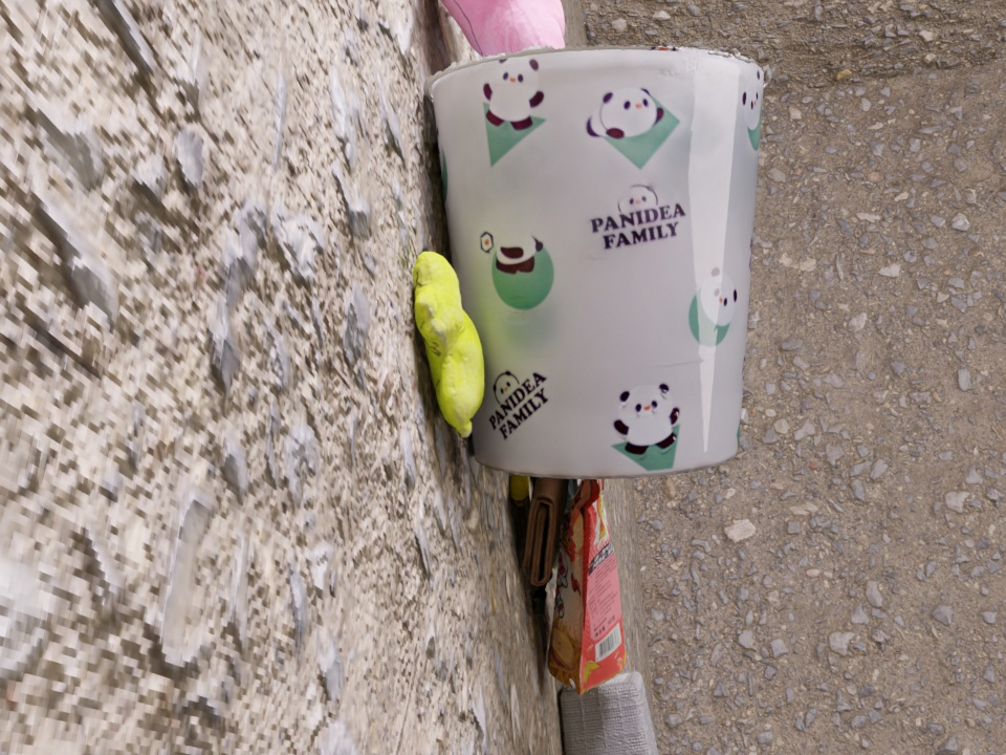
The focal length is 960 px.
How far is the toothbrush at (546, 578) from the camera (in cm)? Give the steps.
Edge pixels: (543, 542), (547, 614)
Physical size across the line of sight ≈ 6.9 cm
Apparent size = √((547 - 543)² + (614 - 542)²) = 72 px
Depth = focal length × physical size / apparent size = 960 × 6.9 / 72 = 92.0 cm
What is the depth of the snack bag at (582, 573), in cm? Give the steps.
Edge pixels: (587, 479), (586, 692)
Physical size across the line of sight ≈ 18.7 cm
Apparent size = √((587 - 586)² + (692 - 479)²) = 213 px
Depth = focal length × physical size / apparent size = 960 × 18.7 / 213 = 84.3 cm
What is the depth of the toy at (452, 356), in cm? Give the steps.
Edge pixels: (420, 253), (470, 435)
Physical size across the line of sight ≈ 11.1 cm
Apparent size = √((470 - 420)² + (435 - 253)²) = 189 px
Depth = focal length × physical size / apparent size = 960 × 11.1 / 189 = 56.4 cm
